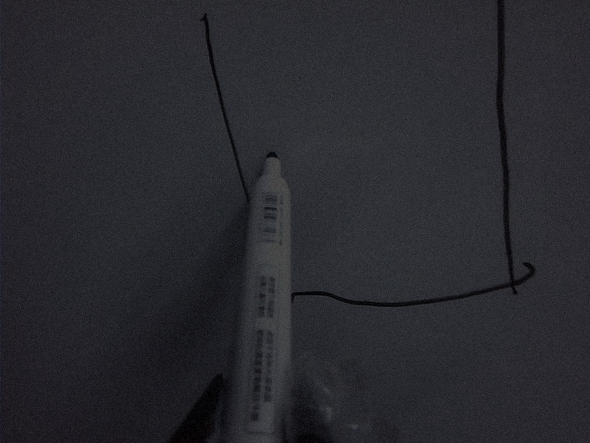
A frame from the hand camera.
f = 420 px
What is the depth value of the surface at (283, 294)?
0.11 m
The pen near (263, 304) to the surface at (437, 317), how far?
0.10 m
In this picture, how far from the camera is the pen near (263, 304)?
0.10 m
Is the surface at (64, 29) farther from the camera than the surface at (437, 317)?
no
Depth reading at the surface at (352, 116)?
0.15 m
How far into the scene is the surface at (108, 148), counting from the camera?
0.16 m
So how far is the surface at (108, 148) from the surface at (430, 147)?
0.12 m
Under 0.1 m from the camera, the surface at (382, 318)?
no
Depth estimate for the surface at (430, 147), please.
0.15 m
